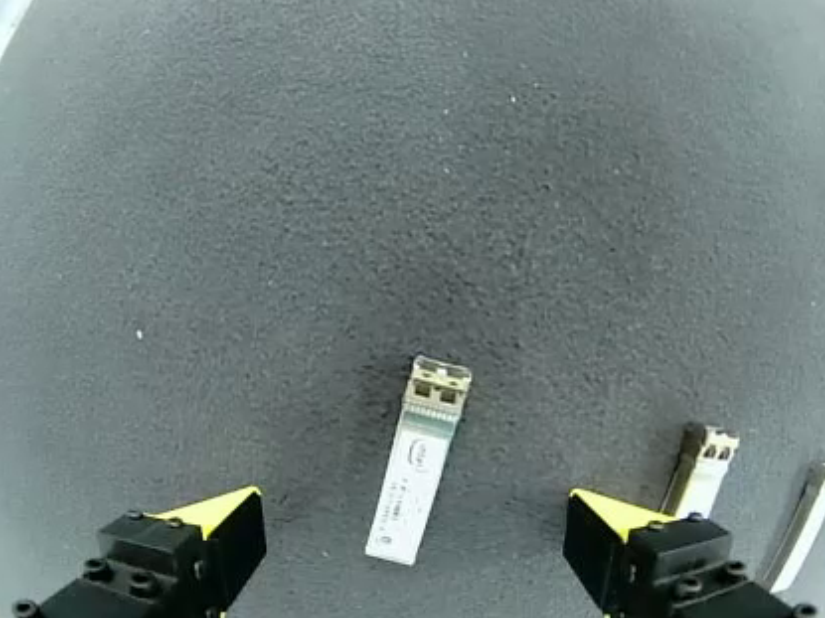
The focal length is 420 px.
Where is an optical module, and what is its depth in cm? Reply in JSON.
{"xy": [418, 487], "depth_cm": 10.3}
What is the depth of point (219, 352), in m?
0.111
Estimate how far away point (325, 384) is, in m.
0.110
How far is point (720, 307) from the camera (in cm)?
10.2
